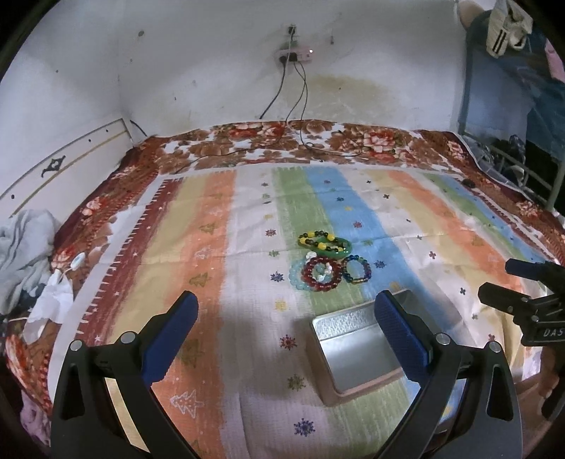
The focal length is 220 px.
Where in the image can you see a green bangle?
(330, 246)

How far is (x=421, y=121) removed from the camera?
3.423 feet

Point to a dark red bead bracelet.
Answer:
[323, 274]

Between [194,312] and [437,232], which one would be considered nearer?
[194,312]

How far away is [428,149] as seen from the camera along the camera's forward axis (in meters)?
0.95

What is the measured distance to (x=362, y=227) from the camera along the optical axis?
0.46 meters

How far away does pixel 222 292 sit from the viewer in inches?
12.56

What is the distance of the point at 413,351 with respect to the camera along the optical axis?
0.210 feet

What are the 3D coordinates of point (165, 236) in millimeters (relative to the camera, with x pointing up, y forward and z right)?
(-6, 428, -268)

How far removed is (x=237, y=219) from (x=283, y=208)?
0.11m

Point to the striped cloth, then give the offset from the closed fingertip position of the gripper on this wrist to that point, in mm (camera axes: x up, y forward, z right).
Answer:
(212, 282), offset (-46, 204, -121)

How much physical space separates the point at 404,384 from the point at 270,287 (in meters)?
0.25

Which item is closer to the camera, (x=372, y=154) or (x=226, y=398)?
(x=226, y=398)

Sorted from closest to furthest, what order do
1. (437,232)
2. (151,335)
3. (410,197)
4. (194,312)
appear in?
1. (151,335)
2. (194,312)
3. (437,232)
4. (410,197)

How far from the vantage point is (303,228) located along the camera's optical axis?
0.46 m

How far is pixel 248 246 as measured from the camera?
0.41 metres

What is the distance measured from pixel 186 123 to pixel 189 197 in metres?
0.71

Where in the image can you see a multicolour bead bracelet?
(357,270)

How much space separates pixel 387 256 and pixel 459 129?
4.736ft

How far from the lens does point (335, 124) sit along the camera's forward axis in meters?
0.99

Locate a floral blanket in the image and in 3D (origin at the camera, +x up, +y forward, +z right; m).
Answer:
(247, 141), at (0.418, 0.914, -0.177)

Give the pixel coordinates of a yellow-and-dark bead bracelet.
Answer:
(312,236)

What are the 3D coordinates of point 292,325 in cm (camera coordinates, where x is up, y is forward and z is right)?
(-12.6, 28.1, 0.9)
